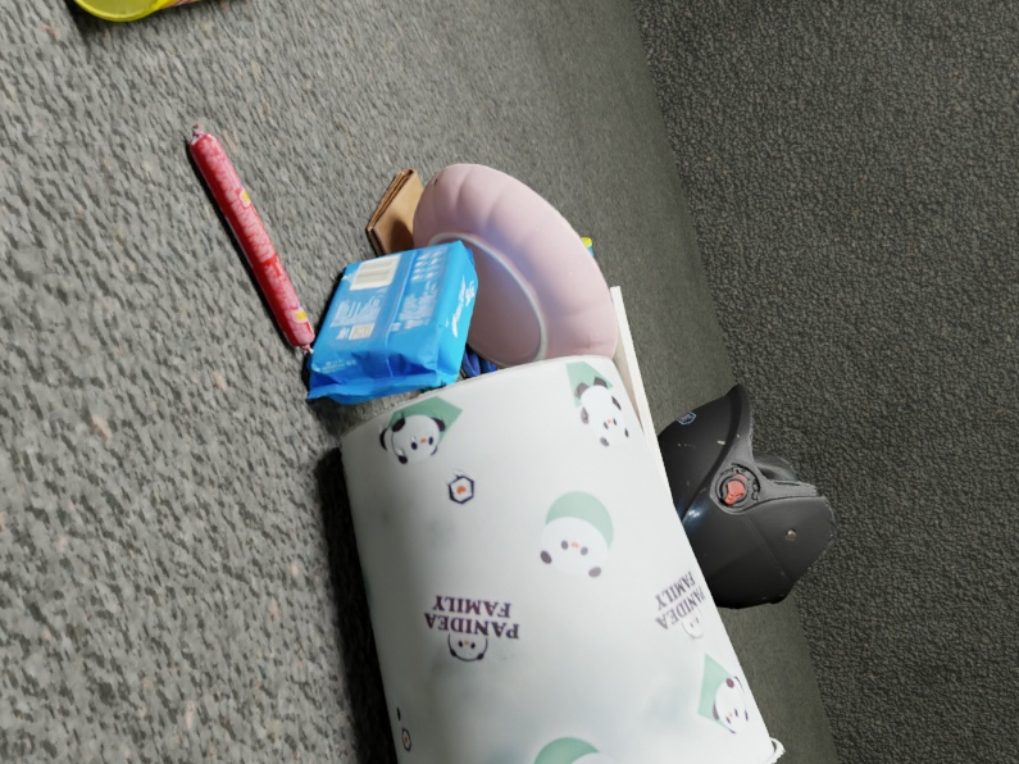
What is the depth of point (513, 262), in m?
0.85
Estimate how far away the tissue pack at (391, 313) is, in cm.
77.6
